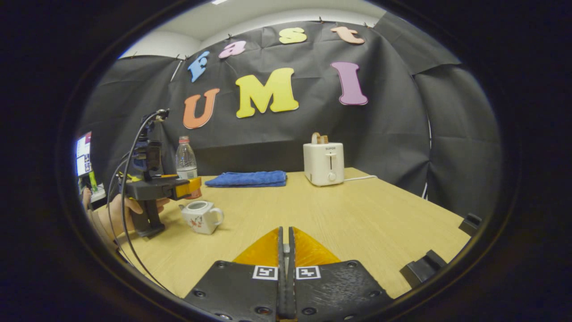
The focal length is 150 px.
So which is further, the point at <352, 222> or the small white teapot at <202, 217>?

Seen from the camera, of the point at <352, 222> and the small white teapot at <202, 217> the further one is the point at <352, 222>.

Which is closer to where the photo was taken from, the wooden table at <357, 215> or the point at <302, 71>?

Between the point at <302, 71> and the wooden table at <357, 215>, the nearer to the camera turns out to be the wooden table at <357, 215>.

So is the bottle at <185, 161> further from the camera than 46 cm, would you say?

No

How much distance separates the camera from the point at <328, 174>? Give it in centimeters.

The point at <328, 174> appears at a camera distance of 48.3 cm.

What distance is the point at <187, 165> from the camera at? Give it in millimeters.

The distance from the camera to the point at <187, 165> is 304 mm.

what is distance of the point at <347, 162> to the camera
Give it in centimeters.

The point at <347, 162> appears at a camera distance of 71.9 cm.

